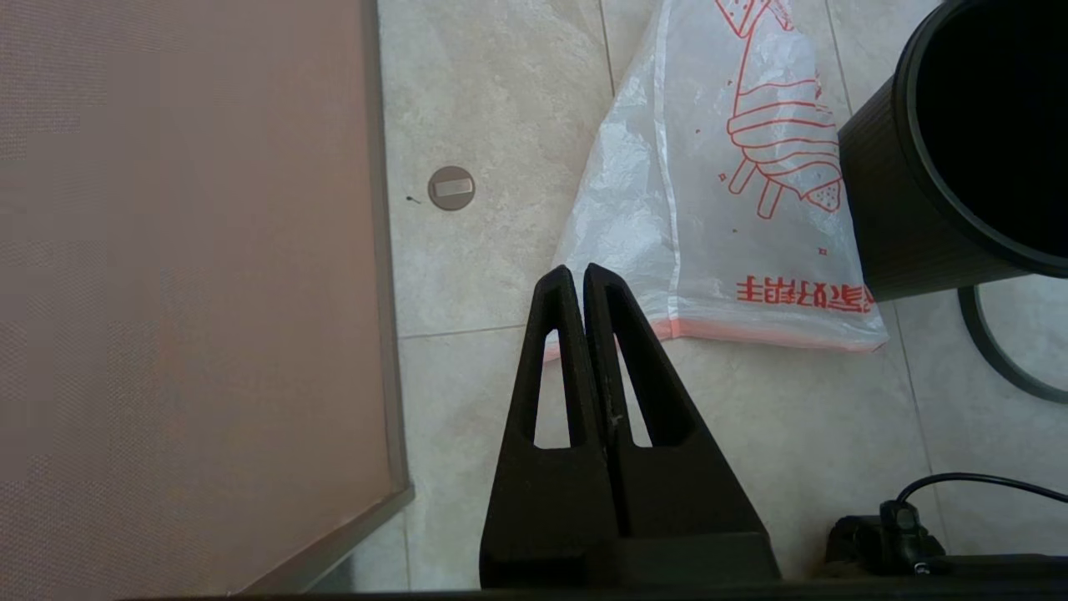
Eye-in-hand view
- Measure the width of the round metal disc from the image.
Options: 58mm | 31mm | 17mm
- 58mm
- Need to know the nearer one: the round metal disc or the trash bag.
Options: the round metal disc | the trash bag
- the trash bag
